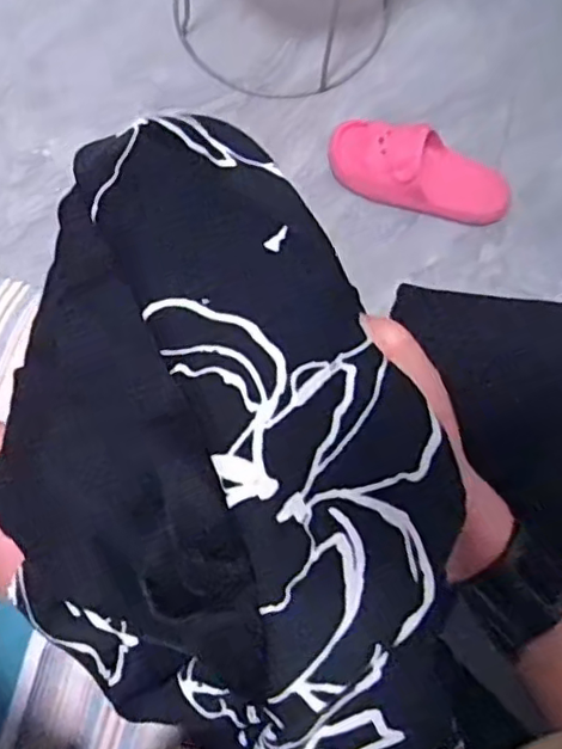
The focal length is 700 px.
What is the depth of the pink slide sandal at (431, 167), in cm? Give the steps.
Edge pixels: (328, 148), (510, 190)
Real size ≈ 27.9 cm
Size in pixels = √((510 − 328)² + (190 − 148)²) = 187 px
Distance = focal length × real size ÷ size in pixels = 700 × 27.9 ÷ 187 = 104.4 cm
